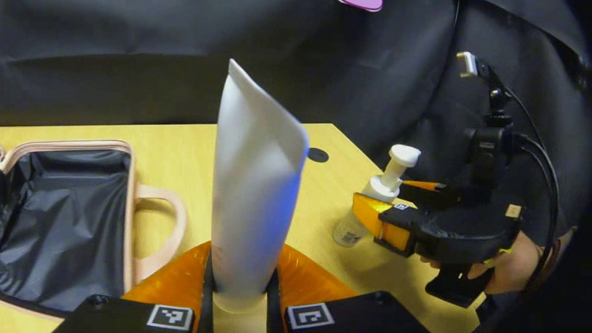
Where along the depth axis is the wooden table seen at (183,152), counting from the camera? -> 0.428 metres
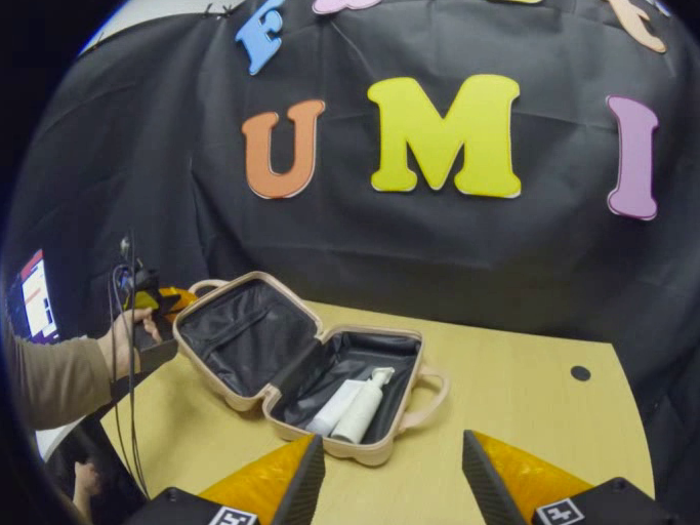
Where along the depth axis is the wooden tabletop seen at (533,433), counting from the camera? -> 0.452 metres
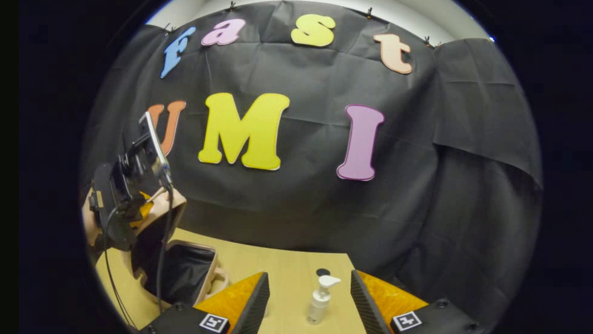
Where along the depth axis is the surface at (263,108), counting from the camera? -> 0.752 metres
